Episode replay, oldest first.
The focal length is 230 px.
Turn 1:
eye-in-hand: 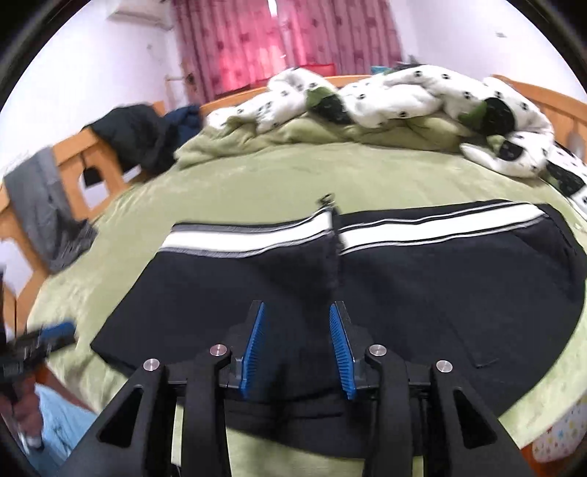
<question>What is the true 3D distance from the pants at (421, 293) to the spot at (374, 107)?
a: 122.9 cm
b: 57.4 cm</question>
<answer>b</answer>
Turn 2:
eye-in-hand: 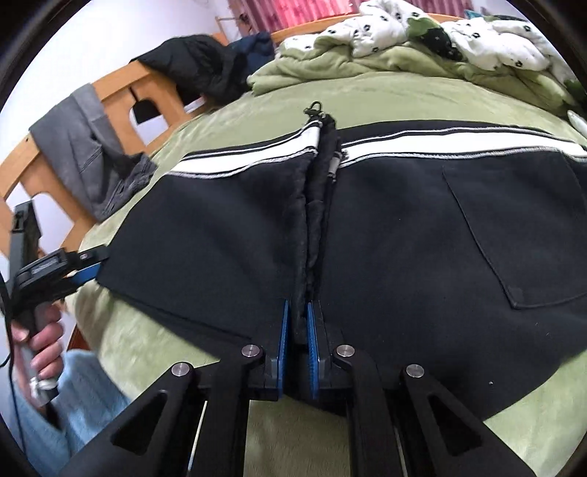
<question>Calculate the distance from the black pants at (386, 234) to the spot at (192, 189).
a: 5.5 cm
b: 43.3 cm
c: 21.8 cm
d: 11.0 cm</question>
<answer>c</answer>
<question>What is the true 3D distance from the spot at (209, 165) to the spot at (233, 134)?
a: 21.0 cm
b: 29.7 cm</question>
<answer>a</answer>
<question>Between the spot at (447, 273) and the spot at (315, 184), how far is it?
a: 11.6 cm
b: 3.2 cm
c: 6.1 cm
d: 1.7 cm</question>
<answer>a</answer>
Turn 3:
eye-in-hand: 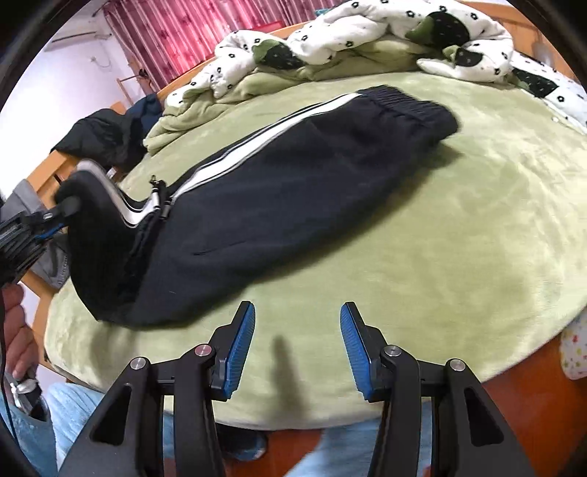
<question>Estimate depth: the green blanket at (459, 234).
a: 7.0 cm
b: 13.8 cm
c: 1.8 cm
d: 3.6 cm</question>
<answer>b</answer>
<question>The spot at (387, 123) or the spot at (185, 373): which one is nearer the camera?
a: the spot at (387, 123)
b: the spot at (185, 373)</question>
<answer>b</answer>
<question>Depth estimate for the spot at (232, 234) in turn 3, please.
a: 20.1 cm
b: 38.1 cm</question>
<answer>a</answer>
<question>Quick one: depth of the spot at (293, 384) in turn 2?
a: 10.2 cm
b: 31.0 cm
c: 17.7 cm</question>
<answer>a</answer>
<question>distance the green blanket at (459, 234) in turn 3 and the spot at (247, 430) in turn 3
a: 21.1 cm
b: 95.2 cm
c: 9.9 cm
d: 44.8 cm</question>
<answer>a</answer>
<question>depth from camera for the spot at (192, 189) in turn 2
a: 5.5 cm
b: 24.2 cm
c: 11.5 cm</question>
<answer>b</answer>
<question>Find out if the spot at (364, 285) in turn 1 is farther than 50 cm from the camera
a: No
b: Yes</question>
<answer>a</answer>
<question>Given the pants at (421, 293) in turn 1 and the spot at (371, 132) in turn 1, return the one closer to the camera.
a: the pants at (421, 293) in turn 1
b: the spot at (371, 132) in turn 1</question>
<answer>a</answer>
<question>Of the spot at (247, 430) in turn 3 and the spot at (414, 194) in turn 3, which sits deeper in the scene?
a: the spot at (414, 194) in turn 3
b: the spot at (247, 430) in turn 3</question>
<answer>a</answer>
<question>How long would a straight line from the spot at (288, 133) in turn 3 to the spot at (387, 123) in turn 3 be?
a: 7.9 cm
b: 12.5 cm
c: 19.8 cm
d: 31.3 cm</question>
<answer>b</answer>
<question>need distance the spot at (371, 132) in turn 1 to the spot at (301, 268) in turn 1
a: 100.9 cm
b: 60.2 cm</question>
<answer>b</answer>
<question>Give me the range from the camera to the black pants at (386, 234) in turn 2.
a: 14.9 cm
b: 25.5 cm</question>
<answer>a</answer>
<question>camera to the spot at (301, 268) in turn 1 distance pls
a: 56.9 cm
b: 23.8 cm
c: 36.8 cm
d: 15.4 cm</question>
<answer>b</answer>
